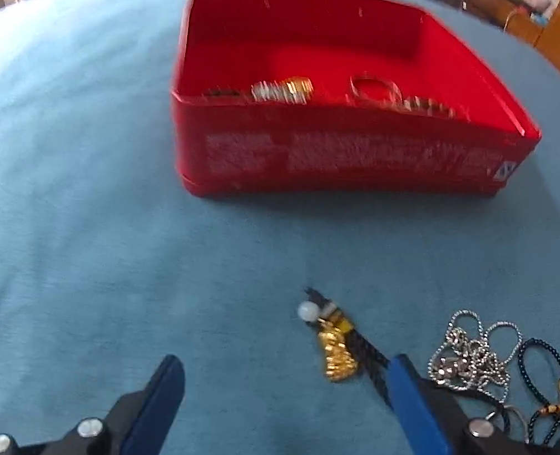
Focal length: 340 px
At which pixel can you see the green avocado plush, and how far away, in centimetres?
not in this picture
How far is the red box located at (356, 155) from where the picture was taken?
19.0 cm
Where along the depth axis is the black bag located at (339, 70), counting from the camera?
can't see any black bag
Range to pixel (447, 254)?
20.2 cm
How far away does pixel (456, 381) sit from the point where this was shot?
15.6 cm
